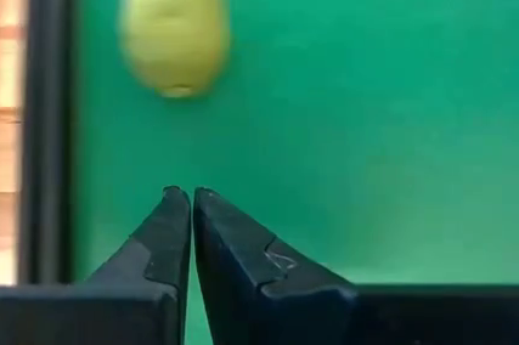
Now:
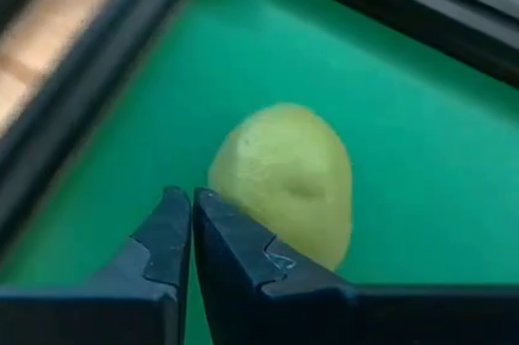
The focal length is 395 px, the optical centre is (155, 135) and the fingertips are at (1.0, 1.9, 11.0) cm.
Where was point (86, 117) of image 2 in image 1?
[66, 39]
